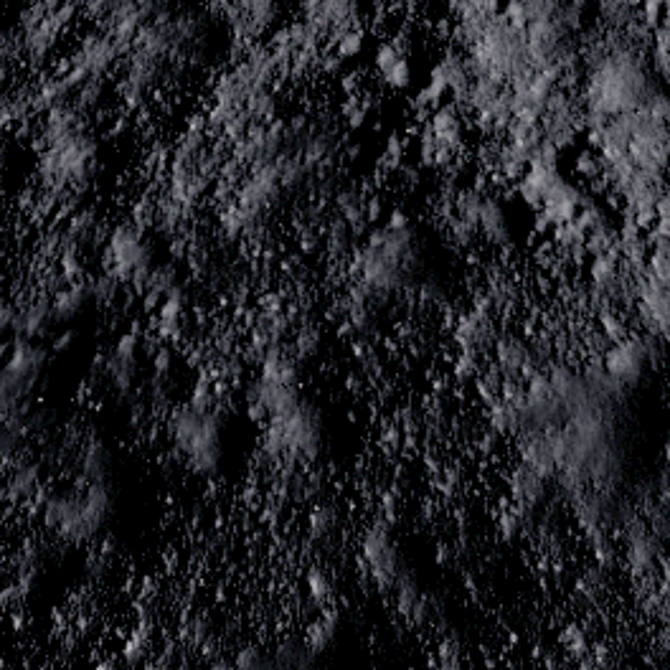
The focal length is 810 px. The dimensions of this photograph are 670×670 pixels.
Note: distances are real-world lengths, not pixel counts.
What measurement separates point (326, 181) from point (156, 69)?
2.63 m

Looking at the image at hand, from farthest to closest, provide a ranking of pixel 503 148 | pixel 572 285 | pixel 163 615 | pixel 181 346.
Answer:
pixel 503 148 → pixel 572 285 → pixel 181 346 → pixel 163 615

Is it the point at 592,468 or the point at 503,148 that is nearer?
the point at 592,468

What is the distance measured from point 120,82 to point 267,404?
4454mm

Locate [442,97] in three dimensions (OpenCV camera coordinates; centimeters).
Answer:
(132, -301, 1019)

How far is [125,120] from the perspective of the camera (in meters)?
9.39

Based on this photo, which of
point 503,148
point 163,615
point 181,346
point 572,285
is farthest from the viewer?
point 503,148

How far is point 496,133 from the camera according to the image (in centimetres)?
1010

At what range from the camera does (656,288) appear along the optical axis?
9577 millimetres

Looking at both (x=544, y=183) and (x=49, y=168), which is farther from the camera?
(x=544, y=183)

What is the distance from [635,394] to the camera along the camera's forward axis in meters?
9.01

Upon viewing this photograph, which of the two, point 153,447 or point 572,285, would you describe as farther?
point 572,285

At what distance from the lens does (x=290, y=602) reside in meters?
7.80

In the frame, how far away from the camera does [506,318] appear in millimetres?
9132

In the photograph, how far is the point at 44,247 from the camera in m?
8.69

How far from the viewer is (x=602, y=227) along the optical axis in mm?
9803

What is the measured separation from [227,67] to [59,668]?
271 inches

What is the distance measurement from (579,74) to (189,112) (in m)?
5.07

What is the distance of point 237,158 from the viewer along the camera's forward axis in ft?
30.9

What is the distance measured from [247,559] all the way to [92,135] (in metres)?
5.09

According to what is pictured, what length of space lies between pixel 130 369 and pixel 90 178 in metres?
2.40

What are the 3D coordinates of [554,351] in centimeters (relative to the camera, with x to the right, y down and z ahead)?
(222, 10, 906)

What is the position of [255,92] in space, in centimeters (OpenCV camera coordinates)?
(-101, -304, 979)
